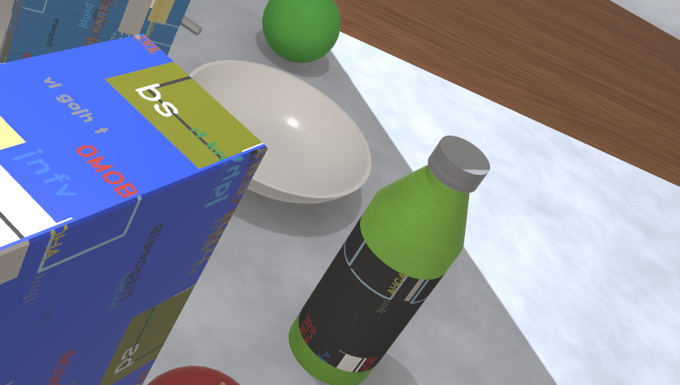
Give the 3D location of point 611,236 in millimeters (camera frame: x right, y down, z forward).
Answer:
(243, 39, 851)

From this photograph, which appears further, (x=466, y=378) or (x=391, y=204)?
(x=466, y=378)

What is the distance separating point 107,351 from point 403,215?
216 millimetres

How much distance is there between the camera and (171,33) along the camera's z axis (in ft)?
1.79

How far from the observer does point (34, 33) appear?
0.53m

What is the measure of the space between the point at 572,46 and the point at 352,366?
260.9 cm

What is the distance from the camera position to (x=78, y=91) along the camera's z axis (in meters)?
0.28

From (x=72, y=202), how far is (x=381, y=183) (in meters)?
0.51

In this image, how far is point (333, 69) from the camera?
33.38 inches

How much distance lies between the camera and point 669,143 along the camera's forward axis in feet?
9.07

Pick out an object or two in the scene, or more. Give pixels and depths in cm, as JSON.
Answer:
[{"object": "bottle", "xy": [388, 266], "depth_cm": 50.8}, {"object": "bowl", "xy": [290, 131], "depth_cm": 73.1}]

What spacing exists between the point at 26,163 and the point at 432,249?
0.29 metres

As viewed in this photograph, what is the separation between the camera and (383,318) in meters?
0.53

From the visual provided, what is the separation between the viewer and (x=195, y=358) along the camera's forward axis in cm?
53.2

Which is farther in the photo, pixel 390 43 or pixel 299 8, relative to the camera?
pixel 390 43

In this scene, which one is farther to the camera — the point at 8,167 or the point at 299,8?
the point at 299,8

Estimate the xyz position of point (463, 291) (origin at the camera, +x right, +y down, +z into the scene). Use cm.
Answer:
(9.0, 7.2, 69.1)

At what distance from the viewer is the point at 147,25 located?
1.765 feet
